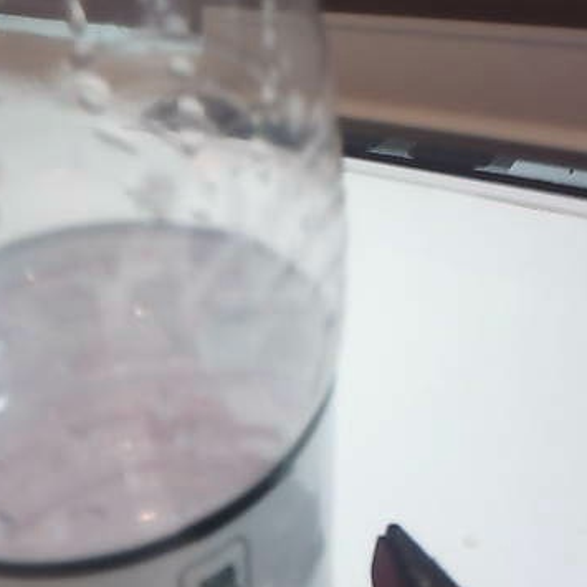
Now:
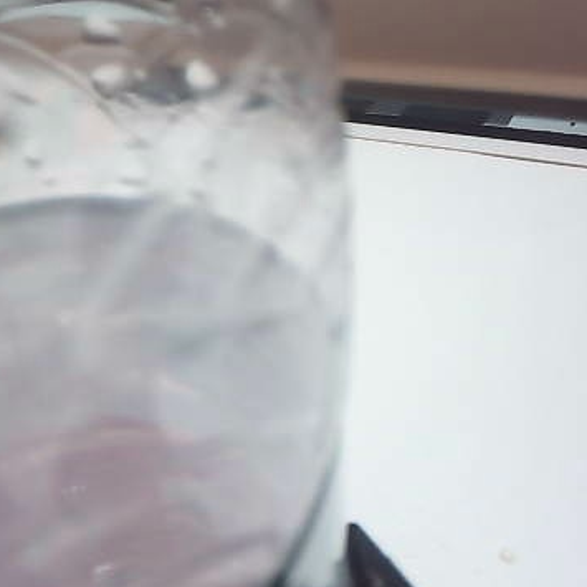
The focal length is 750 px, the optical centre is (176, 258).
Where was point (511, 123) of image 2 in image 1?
[511, 169]
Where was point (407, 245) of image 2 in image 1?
[408, 276]
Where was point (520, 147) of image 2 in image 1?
[518, 193]
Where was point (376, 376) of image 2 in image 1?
[372, 390]
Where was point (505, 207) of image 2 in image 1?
[499, 247]
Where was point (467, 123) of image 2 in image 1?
[471, 167]
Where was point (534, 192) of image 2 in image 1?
[528, 235]
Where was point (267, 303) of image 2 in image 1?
[278, 320]
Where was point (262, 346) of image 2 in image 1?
[271, 358]
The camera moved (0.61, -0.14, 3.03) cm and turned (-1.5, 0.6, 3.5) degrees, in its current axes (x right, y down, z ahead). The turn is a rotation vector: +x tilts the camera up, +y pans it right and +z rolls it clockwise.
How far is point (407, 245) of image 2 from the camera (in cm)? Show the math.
Same point in image 1: (408, 276)
Lens distortion: small
Corrected for the turn = (408, 276) rotated by (1.5, -0.6, -3.5) degrees = (399, 242)
Shift in x = 399 - 407 = -8 px, too small to triangulate
Depth: about 29.5 cm
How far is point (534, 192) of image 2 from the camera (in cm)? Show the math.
Same point in image 1: (528, 235)
Lens distortion: small
Corrected for the turn = (528, 235) rotated by (1.5, -0.6, -3.5) degrees = (516, 194)
Shift in x = 516 - 534 = -18 px
Pixels from centre = 516 - 176 = 340 px
Depth = (focal length * move right - pixels from centre * move ahead) / shift = (750 * 0.61 - 340 * 3.03) / (-18) = (457.5 - 1030.2) / (-18) = -572.7 / (-18) = 31.8 cm
